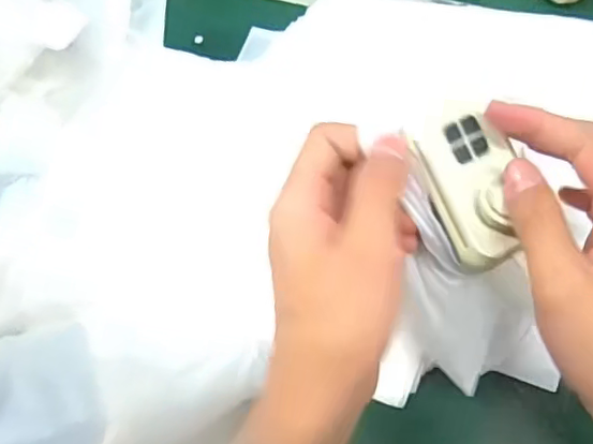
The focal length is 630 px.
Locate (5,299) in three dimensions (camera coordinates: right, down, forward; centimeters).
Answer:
(-16.0, 4.5, 37.6)

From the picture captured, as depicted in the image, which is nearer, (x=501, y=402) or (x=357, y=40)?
(x=501, y=402)

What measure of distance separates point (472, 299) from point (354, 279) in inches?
3.73

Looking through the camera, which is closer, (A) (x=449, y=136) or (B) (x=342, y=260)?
(B) (x=342, y=260)

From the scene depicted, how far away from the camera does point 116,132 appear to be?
16.99 inches

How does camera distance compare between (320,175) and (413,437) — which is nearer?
(320,175)

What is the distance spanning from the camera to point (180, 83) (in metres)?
0.467

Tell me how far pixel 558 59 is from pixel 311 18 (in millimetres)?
193

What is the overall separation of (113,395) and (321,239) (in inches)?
6.39

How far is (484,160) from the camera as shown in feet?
1.004

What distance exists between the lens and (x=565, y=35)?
464 mm

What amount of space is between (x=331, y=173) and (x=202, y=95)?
0.202m

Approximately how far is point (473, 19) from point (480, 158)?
0.751 ft

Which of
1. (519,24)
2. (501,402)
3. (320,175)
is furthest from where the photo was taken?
(519,24)

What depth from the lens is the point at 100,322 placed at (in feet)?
1.224

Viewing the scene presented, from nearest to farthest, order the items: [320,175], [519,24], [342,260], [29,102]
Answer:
[342,260] < [320,175] < [29,102] < [519,24]

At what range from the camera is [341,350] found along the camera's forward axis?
10.40 inches

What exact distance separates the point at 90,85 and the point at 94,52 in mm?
26

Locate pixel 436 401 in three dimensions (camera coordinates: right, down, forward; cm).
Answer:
(8.6, 11.0, 36.8)

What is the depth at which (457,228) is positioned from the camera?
30.5 cm

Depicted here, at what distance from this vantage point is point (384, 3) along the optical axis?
509 mm

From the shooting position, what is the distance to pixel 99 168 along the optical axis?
402mm

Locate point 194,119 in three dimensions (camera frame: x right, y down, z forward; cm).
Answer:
(-6.8, -7.0, 46.0)
